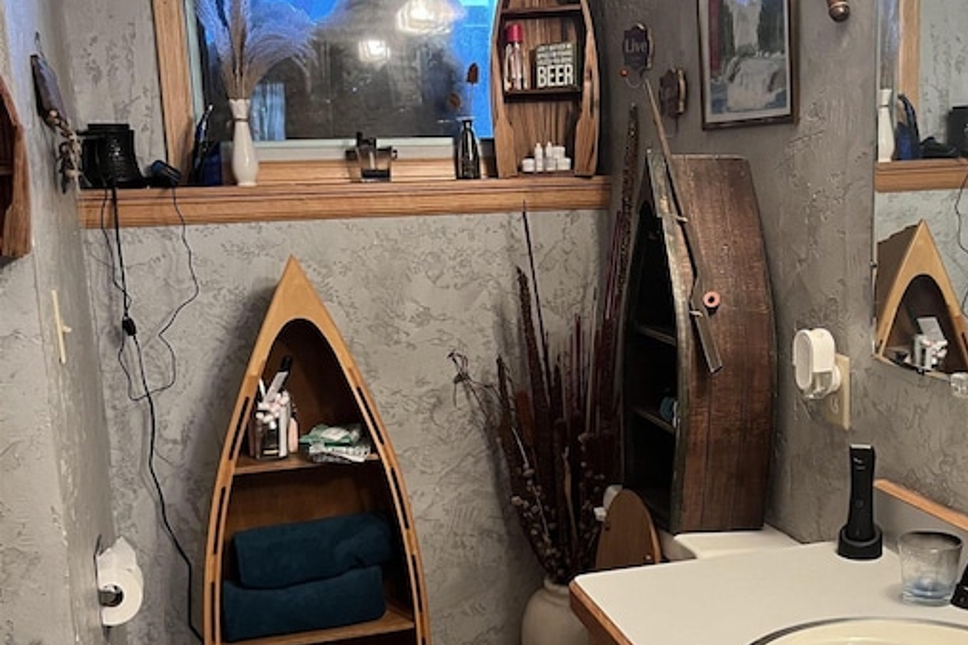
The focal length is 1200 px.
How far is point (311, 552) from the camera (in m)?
2.672
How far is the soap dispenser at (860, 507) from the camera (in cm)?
173.8
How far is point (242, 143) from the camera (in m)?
2.662
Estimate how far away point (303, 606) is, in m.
2.654
